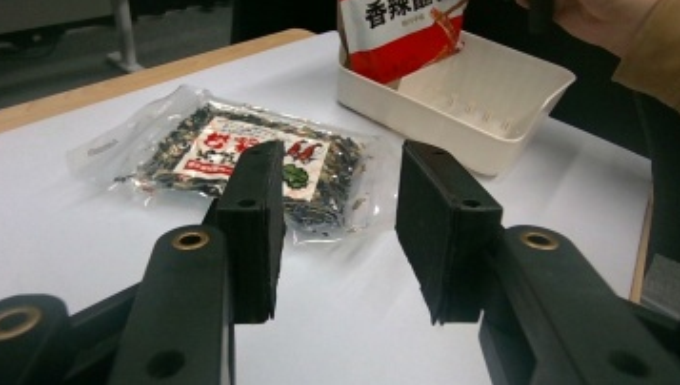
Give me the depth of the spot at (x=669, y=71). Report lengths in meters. ~0.410 m
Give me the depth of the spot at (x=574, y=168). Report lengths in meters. ~0.495 m
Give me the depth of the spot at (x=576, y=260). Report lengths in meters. ~0.072 m
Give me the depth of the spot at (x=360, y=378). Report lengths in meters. ~0.247 m
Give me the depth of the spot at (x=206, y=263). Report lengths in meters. ~0.068 m
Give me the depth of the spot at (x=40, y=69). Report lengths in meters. ~1.686 m
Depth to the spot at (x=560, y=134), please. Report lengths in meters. ~0.561 m
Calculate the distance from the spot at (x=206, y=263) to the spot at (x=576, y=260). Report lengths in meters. ~0.063 m
